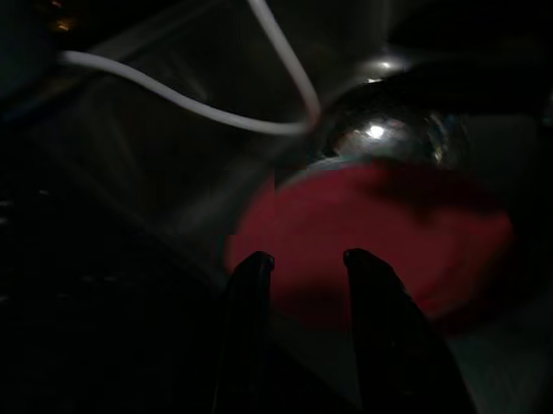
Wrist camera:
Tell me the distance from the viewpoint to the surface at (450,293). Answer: It's roughly 29.0 centimeters from the lens.
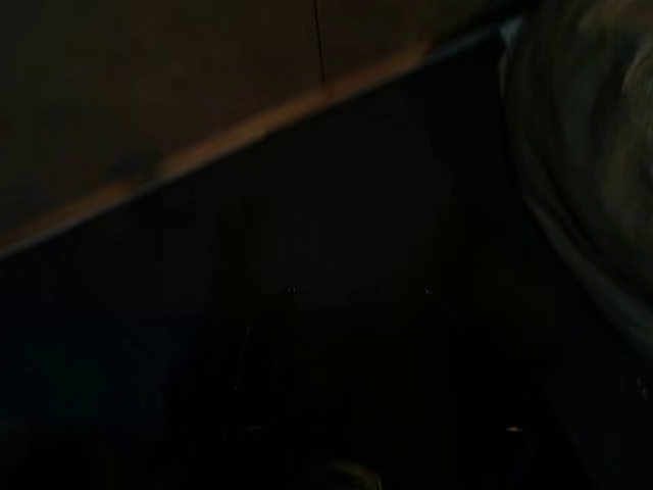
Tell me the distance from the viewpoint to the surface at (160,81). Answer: It's roughly 53.2 centimeters from the lens.
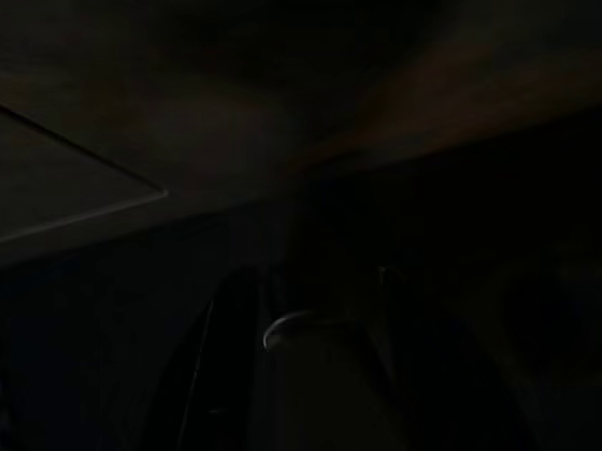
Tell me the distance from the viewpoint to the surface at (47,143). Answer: It's roughly 18.7 centimeters from the lens.
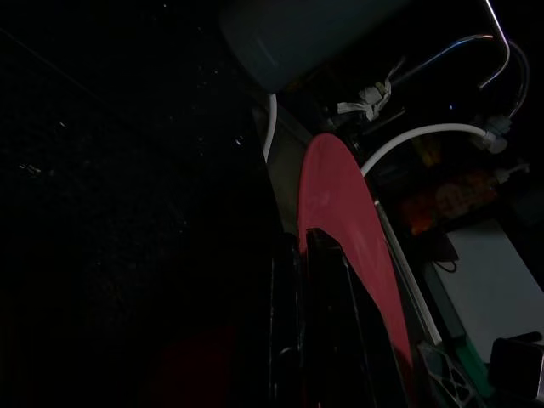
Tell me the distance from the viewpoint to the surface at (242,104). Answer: It's roughly 32.5 centimeters from the lens.
